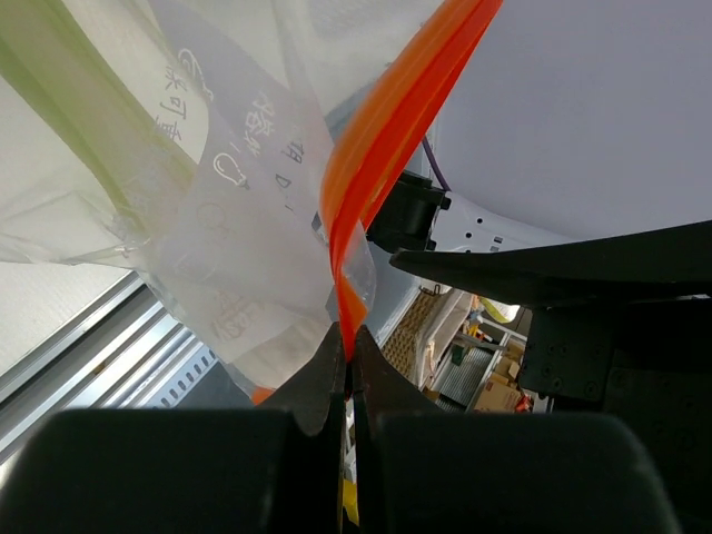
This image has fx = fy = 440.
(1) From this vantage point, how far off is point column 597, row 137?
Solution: approximately 63.0 centimetres
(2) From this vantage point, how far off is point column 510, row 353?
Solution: approximately 416.9 centimetres
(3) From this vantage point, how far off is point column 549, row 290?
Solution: approximately 17.4 centimetres
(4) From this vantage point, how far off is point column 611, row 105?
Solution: approximately 59.2 centimetres
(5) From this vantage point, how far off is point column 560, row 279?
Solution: approximately 16.1 centimetres
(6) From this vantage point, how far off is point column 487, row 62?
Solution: approximately 65.3 centimetres
